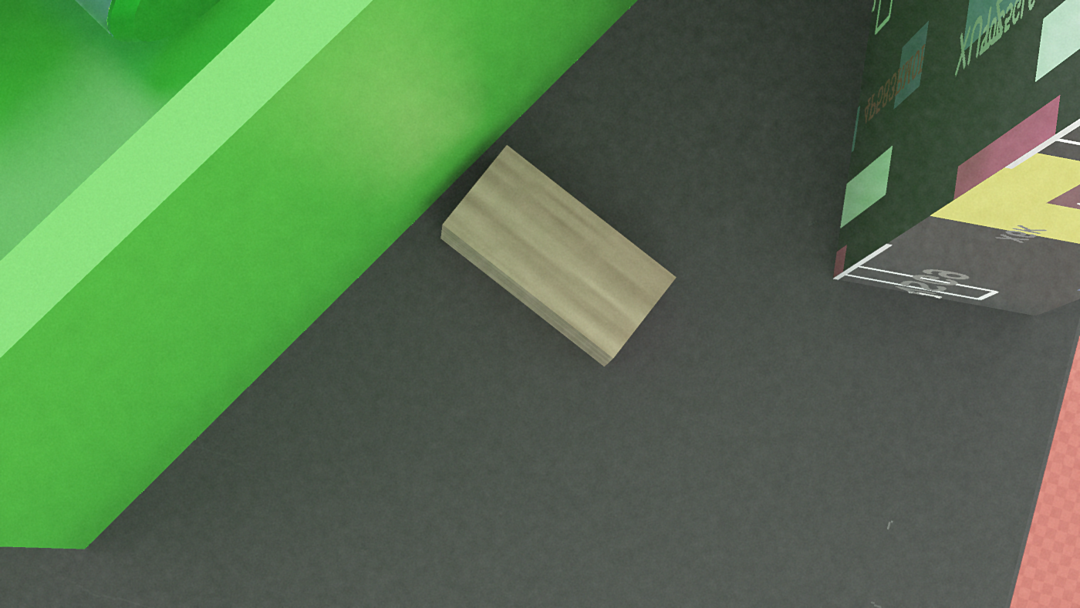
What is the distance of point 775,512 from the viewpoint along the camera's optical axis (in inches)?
18.98

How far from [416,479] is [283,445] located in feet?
0.122

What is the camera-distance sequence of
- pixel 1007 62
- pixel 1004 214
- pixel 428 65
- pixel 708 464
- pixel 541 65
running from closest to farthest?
pixel 428 65 < pixel 1007 62 < pixel 1004 214 < pixel 541 65 < pixel 708 464

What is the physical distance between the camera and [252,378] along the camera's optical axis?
1.543 ft

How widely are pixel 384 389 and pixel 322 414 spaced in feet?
0.059

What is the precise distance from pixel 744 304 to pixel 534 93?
0.270 feet

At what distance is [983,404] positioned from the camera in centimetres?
49.1

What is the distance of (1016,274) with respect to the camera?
17.58 inches

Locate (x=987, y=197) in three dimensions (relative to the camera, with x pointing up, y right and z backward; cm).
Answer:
(2.3, 9.6, -37.7)

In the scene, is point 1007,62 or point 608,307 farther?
point 608,307

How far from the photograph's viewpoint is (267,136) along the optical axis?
280mm

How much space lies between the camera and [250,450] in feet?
1.553

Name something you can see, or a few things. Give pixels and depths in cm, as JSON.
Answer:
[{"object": "block", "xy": [555, 255], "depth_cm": 46.6}]

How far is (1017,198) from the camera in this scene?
37.4 cm

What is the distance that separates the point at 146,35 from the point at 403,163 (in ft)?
0.325

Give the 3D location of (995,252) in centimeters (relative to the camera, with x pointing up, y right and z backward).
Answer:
(1.2, 11.1, -42.7)

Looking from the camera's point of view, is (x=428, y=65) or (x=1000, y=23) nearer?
(x=428, y=65)

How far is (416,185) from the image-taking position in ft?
1.444
